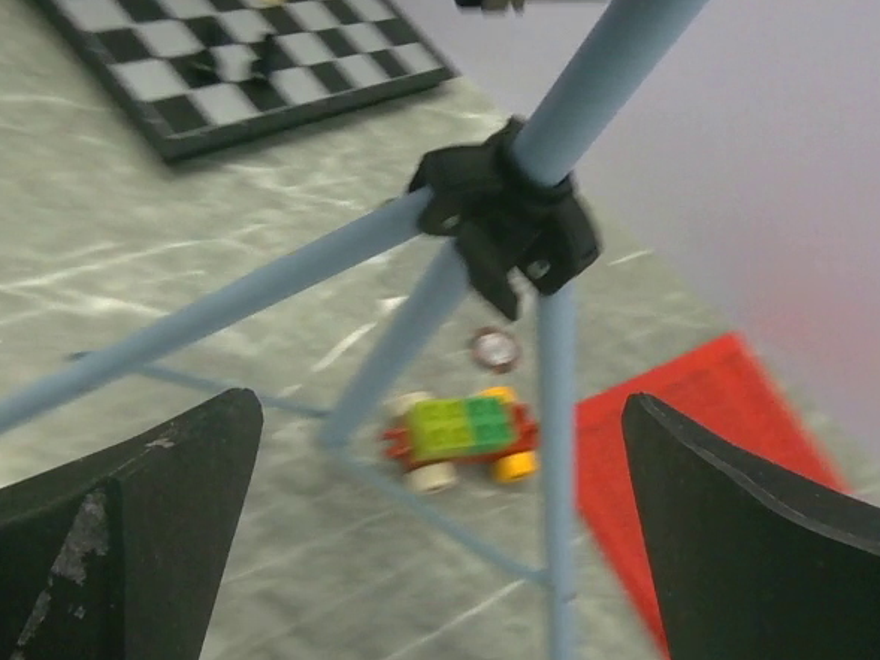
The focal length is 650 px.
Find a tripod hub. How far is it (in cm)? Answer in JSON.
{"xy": [510, 220], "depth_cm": 19.7}
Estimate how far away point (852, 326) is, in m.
0.593
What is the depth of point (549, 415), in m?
0.234
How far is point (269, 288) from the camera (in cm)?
21.5
